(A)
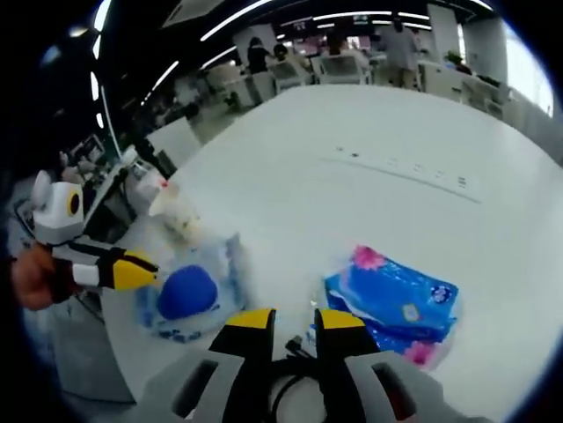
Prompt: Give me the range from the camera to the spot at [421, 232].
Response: 0.187 m

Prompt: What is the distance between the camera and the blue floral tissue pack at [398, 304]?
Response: 0.137 m

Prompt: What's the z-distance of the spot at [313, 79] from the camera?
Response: 2.057 m

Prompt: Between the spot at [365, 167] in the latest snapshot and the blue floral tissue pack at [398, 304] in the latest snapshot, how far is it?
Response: 0.220 m

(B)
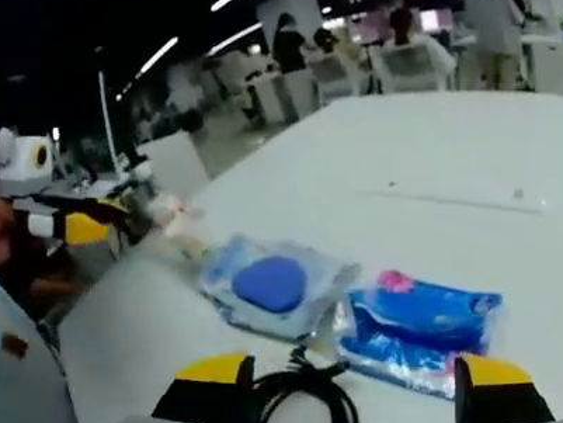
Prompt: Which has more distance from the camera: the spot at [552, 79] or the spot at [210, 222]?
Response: The spot at [552, 79]

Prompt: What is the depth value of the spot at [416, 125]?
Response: 0.627 m

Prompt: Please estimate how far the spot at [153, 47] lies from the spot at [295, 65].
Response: 2.804 m

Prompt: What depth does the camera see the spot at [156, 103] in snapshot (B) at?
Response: 4.442 m

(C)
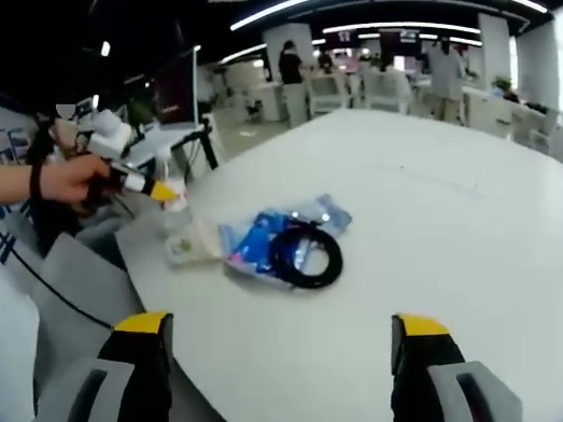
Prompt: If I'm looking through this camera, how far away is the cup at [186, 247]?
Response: 0.341 m

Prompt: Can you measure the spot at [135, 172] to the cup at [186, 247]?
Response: 0.149 m

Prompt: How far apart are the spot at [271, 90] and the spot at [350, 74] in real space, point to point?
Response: 1.322 m

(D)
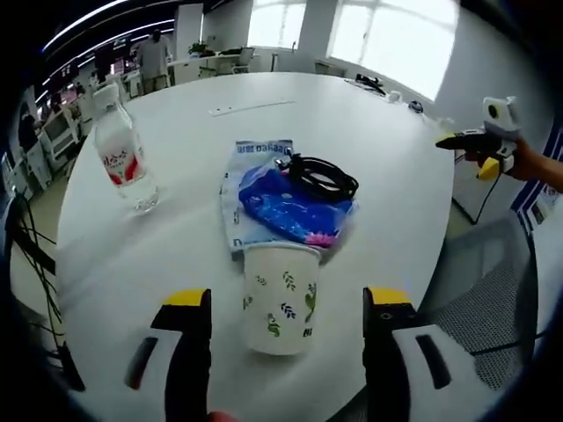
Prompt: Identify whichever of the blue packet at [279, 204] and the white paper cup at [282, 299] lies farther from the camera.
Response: The blue packet

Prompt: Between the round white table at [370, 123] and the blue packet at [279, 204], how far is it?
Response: 0.526 m

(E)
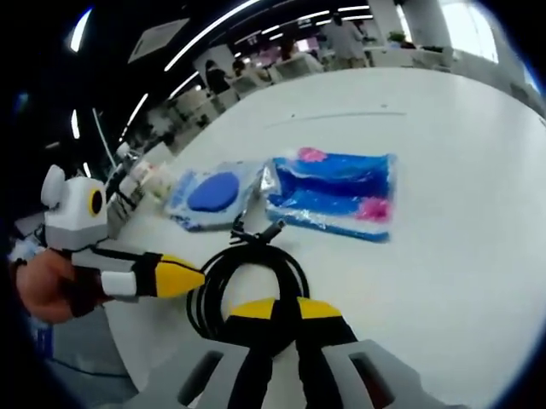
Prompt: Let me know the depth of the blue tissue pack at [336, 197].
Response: 0.168 m

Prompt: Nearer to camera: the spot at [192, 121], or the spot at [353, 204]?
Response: The spot at [353, 204]

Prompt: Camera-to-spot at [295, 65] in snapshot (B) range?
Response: 3.004 m

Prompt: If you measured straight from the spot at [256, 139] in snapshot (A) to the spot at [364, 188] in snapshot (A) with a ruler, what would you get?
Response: 0.328 m

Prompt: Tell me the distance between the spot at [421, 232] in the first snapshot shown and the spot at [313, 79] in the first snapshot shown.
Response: 2.723 m

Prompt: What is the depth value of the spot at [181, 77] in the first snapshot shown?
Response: 2.902 m

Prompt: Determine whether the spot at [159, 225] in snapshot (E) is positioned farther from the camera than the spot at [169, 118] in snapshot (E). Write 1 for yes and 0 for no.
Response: 0

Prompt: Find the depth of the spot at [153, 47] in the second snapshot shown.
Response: 4.101 m

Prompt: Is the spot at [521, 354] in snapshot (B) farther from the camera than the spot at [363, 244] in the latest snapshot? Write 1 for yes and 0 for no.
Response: 1

